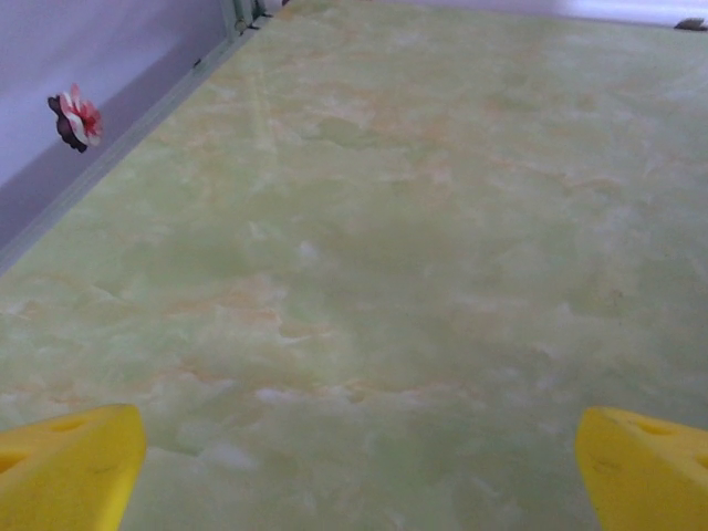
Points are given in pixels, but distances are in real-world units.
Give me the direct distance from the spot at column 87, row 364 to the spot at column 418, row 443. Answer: Looks like 5.2 in.
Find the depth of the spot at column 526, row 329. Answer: 6.9 in.
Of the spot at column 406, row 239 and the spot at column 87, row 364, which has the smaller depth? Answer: The spot at column 87, row 364 is in front.
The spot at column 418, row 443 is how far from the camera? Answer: Around 5.9 in.
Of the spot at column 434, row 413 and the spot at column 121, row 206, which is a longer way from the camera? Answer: I think the spot at column 121, row 206.
